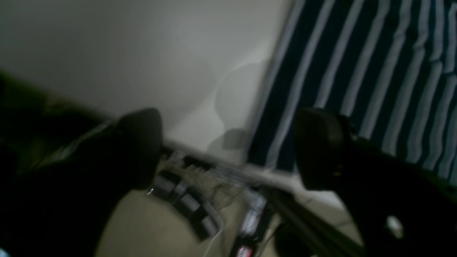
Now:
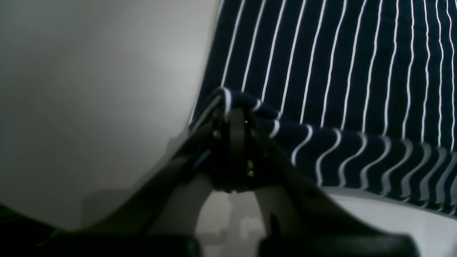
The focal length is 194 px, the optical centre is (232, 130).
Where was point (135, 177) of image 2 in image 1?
[135, 31]
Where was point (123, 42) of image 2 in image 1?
out of view
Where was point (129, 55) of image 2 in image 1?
out of view
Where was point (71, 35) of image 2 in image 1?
out of view
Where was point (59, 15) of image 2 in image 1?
out of view
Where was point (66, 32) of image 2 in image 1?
out of view
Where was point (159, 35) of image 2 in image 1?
out of view
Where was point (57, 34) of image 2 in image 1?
out of view
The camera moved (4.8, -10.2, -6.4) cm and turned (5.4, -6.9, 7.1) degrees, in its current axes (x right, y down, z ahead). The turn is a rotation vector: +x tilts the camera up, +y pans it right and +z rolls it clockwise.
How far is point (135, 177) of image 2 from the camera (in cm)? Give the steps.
Match in image 1: (135, 31)
Lens distortion: small
Without the rotation = (135, 31) rotated by (-5.4, 6.9, -7.1) degrees = (156, 67)
Disparity in y = 67 − 177 = -110 px
Pixels from centre = 67 − 130 = -63 px
Depth = (focal length × move down − pixels from centre × move ahead) ÷ disparity = (194 × (-10.2) − (-63) × (-6.4)) ÷ (-110) = (-1978.8 − 403.2) ÷ (-110) = -2382 ÷ (-110) = 21.7 cm
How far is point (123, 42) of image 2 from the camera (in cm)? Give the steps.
Match in image 1: out of view, so can't triangulate
Depth ≈ 23.5 cm
